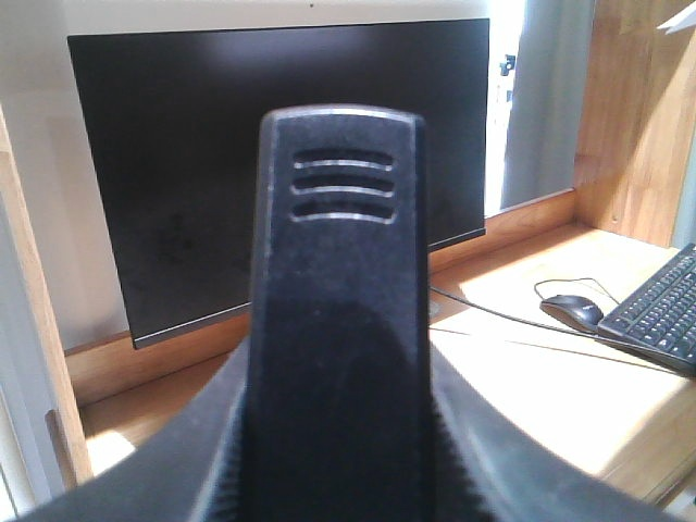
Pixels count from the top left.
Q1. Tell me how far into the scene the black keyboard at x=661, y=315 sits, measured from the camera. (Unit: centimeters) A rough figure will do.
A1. Approx. 77cm.

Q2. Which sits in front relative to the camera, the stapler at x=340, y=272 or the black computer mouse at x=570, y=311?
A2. The stapler.

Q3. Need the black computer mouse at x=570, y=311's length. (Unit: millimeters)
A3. Approx. 83mm.

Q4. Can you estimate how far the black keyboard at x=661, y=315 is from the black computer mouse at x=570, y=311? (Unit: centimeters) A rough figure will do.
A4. Approx. 12cm.

